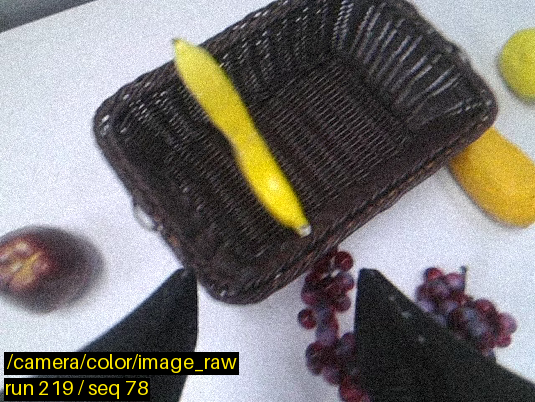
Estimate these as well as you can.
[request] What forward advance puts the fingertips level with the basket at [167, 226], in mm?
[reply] 161 mm
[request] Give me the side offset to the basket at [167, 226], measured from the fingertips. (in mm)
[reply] left: 76 mm
